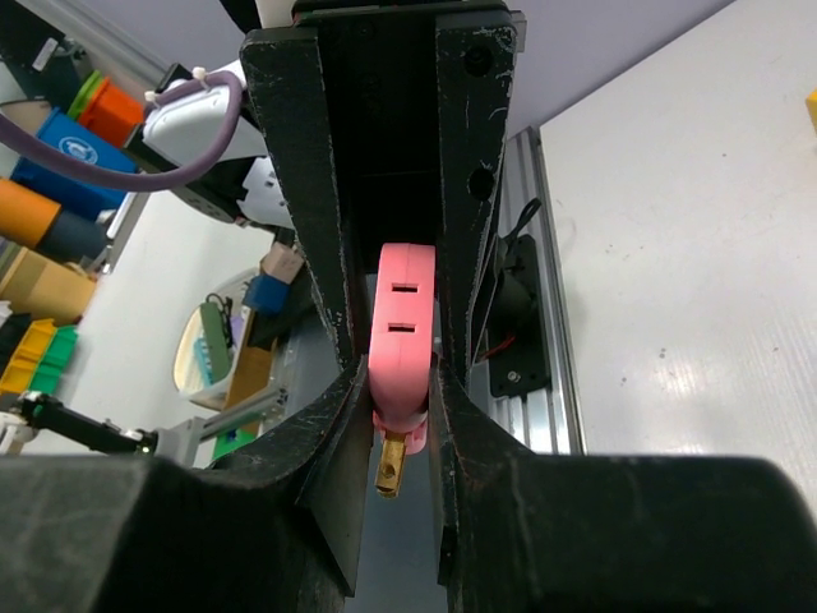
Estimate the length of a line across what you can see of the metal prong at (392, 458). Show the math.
True size ~ 1.7 cm
Endpoints: (385, 497), (397, 435)
Size in pixels = sqrt((397 - 385)**2 + (497 - 435)**2) = 63 px
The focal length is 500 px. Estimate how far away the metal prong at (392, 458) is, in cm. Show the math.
Distance = focal length * true size / size in pixels = 500 * 1.7 / 63 = 13.5 cm
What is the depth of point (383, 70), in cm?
13.5
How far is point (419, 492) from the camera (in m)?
0.57
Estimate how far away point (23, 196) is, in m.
2.34
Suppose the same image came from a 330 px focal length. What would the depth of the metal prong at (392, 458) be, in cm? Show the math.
Distance = focal length * true size / size in pixels = 330 * 1.7 / 63 = 8.9 cm
